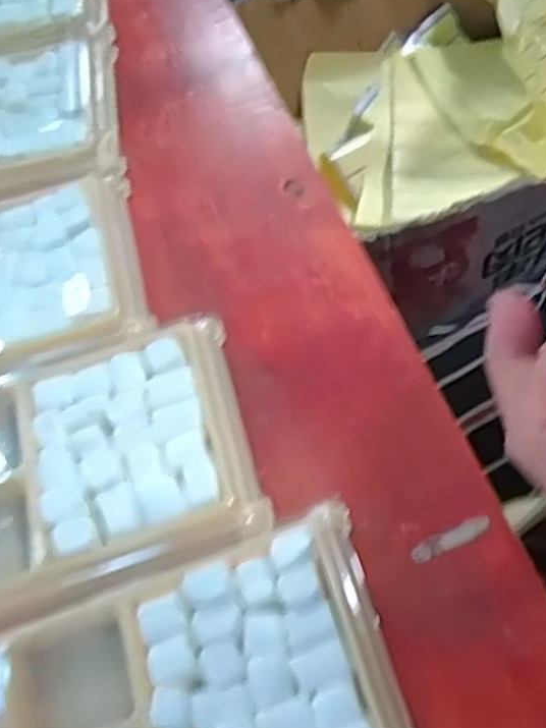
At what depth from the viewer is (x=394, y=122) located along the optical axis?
3.466ft

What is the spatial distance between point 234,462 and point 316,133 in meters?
0.933

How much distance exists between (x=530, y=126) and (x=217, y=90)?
2.614ft

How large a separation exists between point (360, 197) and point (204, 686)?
880 millimetres

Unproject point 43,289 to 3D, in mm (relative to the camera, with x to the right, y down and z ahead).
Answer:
(-77, -26, 292)

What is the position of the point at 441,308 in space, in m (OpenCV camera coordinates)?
(0.205, -0.068, 0.926)

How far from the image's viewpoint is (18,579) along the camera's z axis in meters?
0.241

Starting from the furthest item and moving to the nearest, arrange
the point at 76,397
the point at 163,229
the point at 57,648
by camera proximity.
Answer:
the point at 163,229, the point at 76,397, the point at 57,648

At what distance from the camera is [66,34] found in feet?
1.183

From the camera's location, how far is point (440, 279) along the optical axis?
0.856m

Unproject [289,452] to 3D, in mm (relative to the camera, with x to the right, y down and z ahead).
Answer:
(7, 28, 255)

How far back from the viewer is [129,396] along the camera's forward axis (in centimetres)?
26.3

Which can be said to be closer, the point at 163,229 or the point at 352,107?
the point at 163,229

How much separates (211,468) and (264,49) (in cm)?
89.0

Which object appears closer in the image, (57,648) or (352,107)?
(57,648)

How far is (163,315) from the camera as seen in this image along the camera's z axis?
28.9 centimetres

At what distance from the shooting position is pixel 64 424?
264mm

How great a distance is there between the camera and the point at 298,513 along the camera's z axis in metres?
0.245

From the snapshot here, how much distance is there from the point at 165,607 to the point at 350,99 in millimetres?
995

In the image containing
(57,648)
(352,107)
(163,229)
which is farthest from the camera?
(352,107)

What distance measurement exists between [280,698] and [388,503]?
0.207 ft

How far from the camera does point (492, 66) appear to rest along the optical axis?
1068 mm
